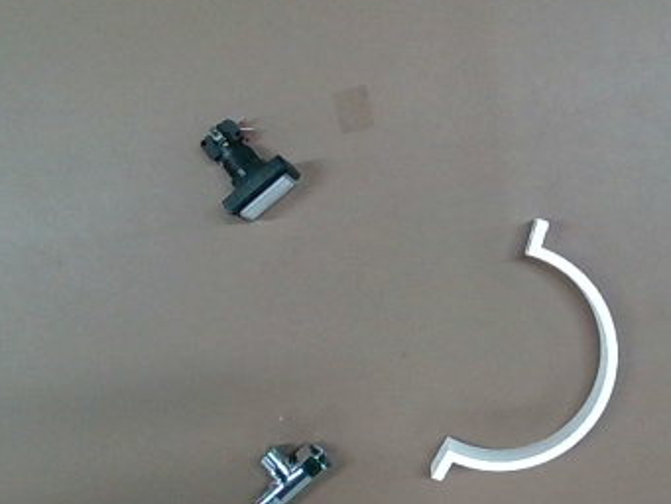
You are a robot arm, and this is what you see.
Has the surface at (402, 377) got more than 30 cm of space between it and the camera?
Yes.
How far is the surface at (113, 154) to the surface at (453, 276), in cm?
25 cm.
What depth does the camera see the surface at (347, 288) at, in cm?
54 cm.
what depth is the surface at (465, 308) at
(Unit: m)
0.53 m.
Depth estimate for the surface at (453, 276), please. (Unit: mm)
530 mm.
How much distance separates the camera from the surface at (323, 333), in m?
0.54 m.
